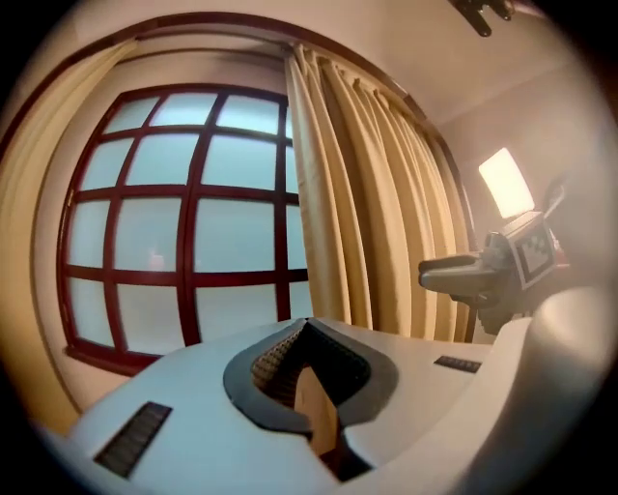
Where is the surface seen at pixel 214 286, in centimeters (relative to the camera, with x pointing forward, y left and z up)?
(35.9, 25.9, -11.8)

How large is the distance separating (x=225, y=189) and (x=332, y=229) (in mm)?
350

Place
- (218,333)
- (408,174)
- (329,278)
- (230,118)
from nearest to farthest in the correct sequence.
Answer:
1. (329,278)
2. (218,333)
3. (230,118)
4. (408,174)

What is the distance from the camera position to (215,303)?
1.165ft

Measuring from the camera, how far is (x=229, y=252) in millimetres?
389

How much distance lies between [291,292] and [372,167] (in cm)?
46.4

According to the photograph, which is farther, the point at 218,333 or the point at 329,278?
the point at 218,333

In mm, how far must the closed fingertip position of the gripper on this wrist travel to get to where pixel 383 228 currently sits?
337

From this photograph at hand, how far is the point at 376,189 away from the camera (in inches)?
15.01

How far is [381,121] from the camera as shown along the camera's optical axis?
0.575 metres

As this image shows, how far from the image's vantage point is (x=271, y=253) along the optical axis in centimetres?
43.9

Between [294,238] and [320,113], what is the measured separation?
416 millimetres

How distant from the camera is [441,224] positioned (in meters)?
0.641

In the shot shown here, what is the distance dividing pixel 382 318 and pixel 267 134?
0.737 meters

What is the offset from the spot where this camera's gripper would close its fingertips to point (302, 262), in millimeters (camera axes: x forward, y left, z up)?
(367, 23, -6)

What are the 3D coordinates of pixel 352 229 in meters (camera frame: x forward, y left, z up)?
(0.325, -0.105, 0.035)

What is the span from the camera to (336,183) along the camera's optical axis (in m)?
0.334

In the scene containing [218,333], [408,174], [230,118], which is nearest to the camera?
[218,333]

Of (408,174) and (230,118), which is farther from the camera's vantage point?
(408,174)

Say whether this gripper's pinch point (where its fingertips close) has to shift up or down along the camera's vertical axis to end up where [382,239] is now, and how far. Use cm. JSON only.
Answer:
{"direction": "up", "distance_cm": 6.8}

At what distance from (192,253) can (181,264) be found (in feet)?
0.147

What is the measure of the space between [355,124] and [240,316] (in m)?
0.719

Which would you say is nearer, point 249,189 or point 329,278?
point 329,278

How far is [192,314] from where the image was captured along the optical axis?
1.051 feet

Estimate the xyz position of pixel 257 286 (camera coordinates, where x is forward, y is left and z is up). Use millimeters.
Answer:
(410, 148, -125)

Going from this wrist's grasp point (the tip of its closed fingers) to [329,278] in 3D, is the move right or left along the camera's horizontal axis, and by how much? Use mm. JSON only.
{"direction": "right", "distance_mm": 36}

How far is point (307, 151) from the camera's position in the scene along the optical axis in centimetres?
32.0
